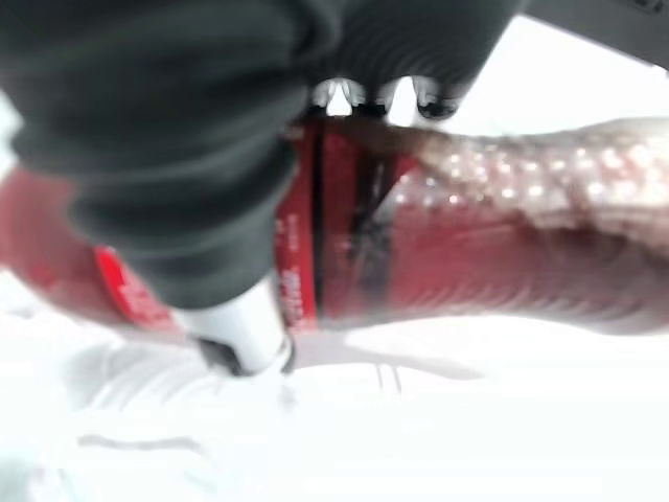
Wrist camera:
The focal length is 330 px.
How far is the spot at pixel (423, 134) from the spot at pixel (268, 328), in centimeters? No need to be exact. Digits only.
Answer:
7
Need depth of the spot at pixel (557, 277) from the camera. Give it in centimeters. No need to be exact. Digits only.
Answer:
9
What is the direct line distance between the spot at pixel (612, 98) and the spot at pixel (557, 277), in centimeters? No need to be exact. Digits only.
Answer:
15
